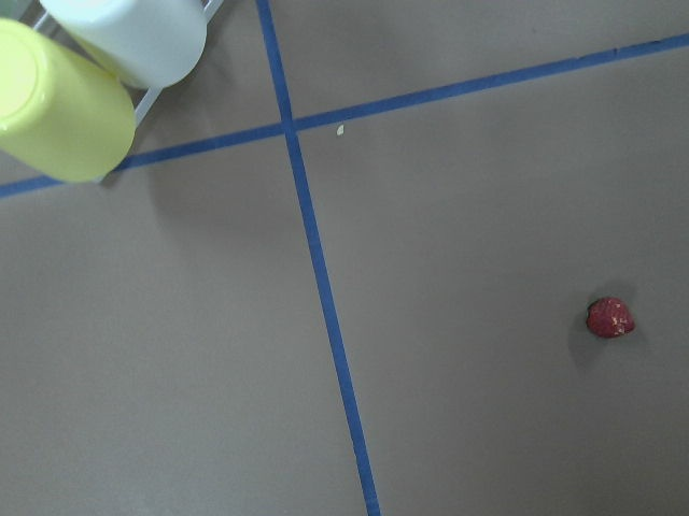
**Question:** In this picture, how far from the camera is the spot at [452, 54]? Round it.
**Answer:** The depth is 42 cm.

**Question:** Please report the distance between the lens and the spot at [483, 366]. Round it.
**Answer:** Roughly 41 cm from the viewpoint.

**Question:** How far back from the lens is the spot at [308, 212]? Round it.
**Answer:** About 41 cm from the camera.

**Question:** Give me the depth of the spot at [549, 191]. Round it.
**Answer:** Maybe 41 cm.

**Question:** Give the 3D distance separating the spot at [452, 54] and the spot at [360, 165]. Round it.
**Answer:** Best guess: 12 cm.

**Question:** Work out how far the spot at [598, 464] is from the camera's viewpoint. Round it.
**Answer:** Roughly 40 cm.

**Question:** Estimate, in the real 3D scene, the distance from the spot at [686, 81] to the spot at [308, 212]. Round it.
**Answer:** Estimated: 33 cm.

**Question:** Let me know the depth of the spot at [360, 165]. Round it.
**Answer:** 41 cm from the camera.

